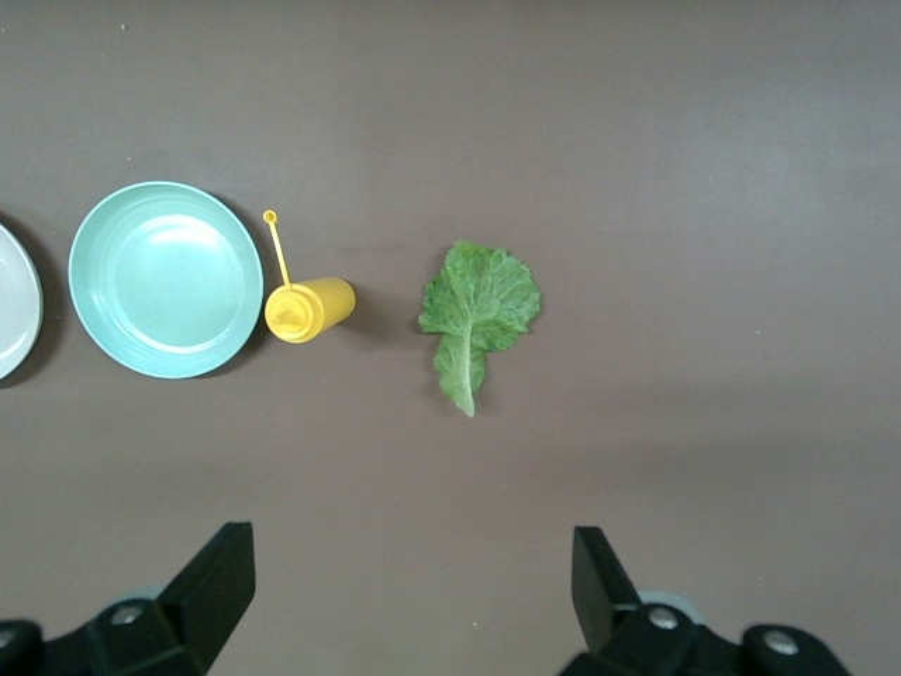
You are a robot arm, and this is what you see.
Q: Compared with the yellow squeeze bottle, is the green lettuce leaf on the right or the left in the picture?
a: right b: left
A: a: right
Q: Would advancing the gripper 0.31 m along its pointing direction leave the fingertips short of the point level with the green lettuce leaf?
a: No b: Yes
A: b: Yes
